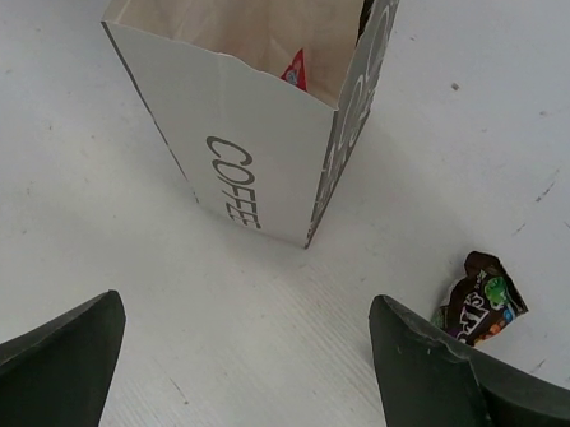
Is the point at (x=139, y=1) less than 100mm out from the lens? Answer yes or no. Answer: No.
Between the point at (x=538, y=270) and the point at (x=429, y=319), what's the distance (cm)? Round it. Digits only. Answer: 9
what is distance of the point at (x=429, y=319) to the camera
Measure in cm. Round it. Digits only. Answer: 37
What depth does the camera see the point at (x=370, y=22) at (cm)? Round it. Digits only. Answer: 20
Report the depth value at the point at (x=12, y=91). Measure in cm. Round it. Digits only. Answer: 42
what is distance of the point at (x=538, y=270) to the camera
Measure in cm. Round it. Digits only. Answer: 38
